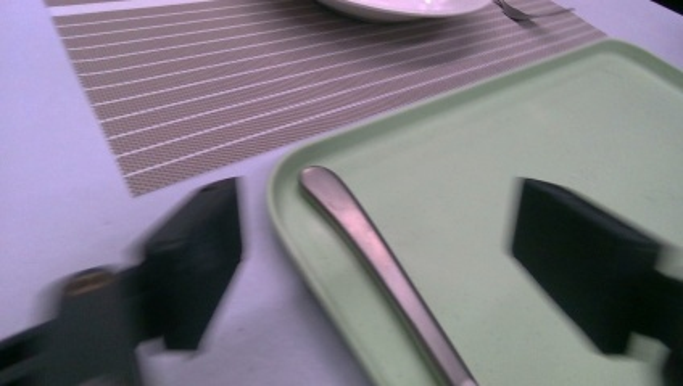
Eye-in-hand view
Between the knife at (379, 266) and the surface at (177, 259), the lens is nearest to the surface at (177, 259).
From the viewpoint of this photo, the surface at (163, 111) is 181 millimeters away.
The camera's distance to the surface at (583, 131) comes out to 238 millimeters.
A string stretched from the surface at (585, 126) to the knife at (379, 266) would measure 201 millimeters.
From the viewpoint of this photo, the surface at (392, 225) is 161 millimeters away.
